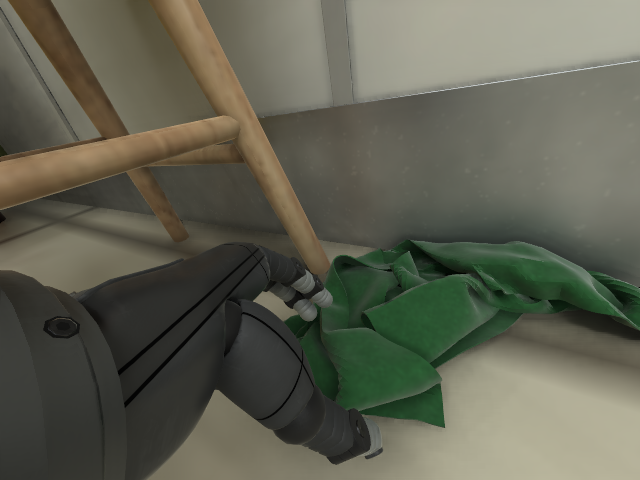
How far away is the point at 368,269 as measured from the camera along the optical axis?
0.27m

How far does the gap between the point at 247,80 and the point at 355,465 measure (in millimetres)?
393

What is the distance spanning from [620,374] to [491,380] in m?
0.08

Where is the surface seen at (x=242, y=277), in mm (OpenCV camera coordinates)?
(-27, 13, 89)

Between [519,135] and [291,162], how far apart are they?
247mm

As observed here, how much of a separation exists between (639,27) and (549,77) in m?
0.05

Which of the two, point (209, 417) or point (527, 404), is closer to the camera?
point (527, 404)

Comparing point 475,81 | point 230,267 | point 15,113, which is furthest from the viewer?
point 15,113

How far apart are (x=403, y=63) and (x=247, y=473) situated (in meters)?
0.34

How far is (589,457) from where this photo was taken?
14.2cm

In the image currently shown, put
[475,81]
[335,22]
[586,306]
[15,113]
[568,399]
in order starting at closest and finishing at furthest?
1. [568,399]
2. [586,306]
3. [475,81]
4. [335,22]
5. [15,113]

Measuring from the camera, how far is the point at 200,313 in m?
0.06

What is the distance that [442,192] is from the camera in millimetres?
273

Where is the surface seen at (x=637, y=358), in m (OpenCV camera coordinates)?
(0.223, 0.083, 0.181)

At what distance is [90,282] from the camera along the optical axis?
401mm

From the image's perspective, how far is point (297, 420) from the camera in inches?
3.06

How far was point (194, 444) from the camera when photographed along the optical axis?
0.18m

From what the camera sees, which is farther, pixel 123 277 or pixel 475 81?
pixel 475 81

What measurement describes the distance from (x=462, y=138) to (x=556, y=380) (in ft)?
0.67

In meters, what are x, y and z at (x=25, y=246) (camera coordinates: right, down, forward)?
(-0.681, 0.015, 0.597)

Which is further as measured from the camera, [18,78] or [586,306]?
[18,78]

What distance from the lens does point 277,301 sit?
11.54 inches

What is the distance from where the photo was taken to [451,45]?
0.21 m
